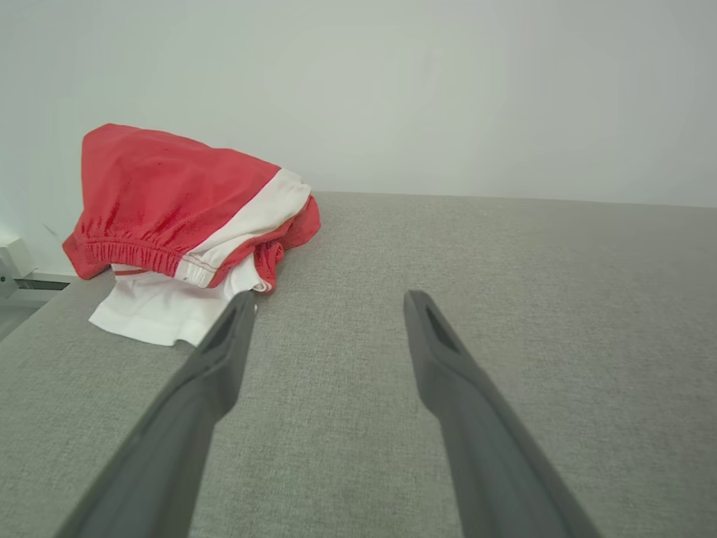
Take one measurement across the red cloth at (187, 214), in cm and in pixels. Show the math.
True size ~ 19.5 cm
Edge pixels: (84, 199), (313, 234)
Size in pixels = sqrt((313 - 84)**2 + (234 - 199)**2) = 232 px
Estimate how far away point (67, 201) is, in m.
0.78
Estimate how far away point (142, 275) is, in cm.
29.0
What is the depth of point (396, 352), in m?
0.24
